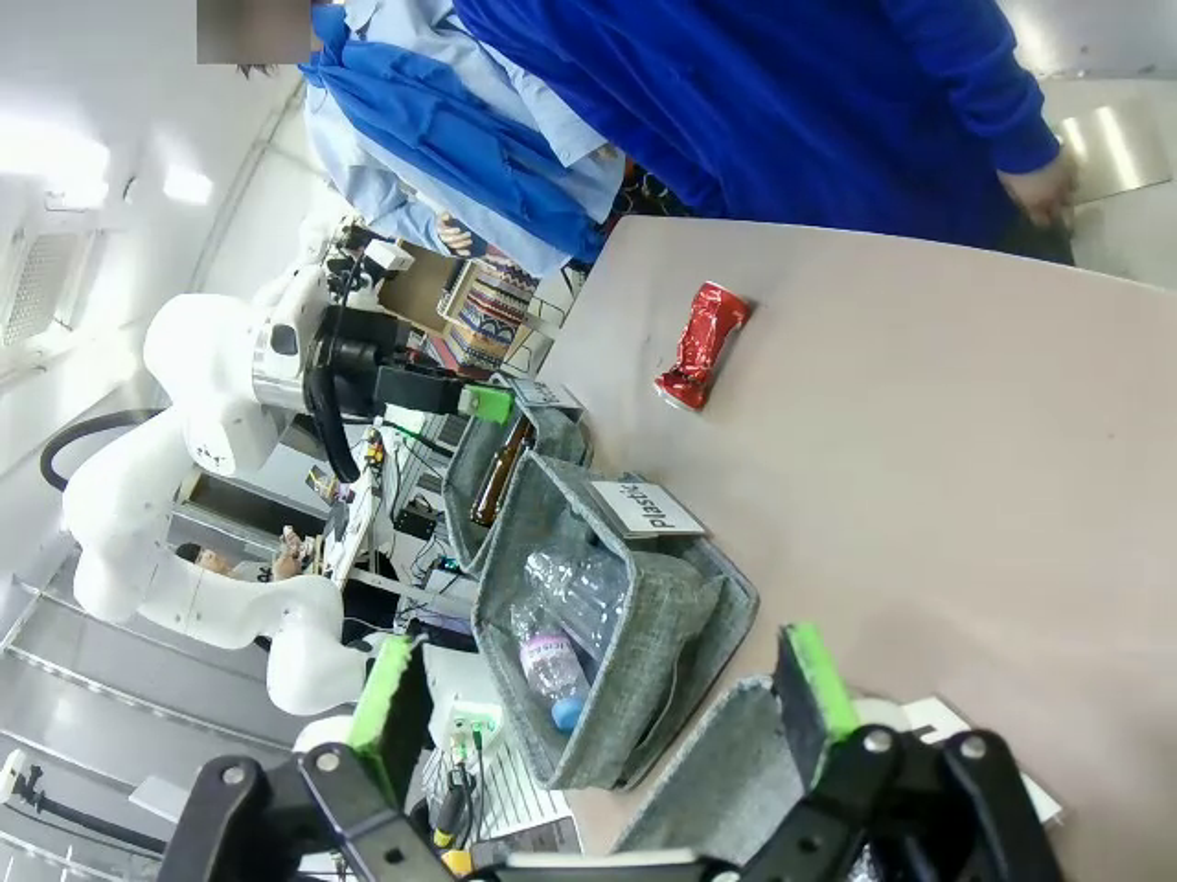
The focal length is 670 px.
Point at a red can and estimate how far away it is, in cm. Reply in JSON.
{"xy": [718, 311], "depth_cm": 62.1}
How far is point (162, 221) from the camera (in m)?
3.255
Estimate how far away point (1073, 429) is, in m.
0.307
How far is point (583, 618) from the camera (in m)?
0.679
